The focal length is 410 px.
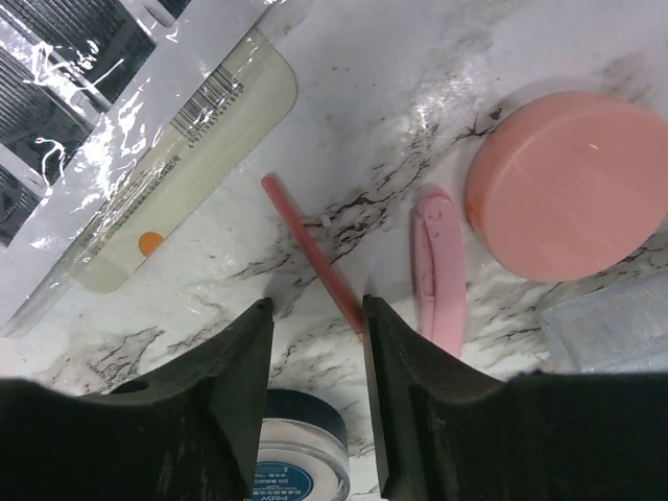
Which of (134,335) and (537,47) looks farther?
(134,335)

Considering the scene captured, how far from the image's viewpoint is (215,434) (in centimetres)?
7.4

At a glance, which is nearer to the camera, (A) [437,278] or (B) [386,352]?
(B) [386,352]

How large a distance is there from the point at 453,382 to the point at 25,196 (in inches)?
5.13

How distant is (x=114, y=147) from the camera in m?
0.115

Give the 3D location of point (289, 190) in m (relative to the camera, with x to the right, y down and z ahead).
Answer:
(-0.015, -0.020, 0.127)

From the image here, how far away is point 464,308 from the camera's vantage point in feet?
0.485

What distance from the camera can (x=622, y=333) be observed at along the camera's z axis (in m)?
0.127

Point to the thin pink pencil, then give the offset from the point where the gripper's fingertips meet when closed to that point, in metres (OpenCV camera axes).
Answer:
[308,248], offset (-0.004, -0.021, -0.011)

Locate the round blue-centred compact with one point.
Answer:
(297, 464)

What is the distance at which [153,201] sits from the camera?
0.414 ft

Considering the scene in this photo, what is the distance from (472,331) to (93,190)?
0.141m

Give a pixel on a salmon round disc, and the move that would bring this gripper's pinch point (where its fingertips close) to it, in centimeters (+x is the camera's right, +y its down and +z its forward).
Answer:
[569, 182], offset (6.9, -3.9, -3.9)

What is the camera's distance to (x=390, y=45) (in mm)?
107

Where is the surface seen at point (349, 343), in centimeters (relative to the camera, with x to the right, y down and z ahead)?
(0.5, 3.6, 16.2)

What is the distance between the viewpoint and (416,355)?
90mm

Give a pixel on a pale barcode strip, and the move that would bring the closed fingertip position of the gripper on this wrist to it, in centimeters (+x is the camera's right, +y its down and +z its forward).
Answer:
(183, 173), offset (-4.0, -4.3, -2.7)

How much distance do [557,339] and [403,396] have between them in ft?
0.321

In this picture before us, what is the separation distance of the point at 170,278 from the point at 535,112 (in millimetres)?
126

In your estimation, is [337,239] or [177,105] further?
[337,239]

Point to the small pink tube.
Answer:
(437, 277)

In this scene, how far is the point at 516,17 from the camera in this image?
0.104 metres
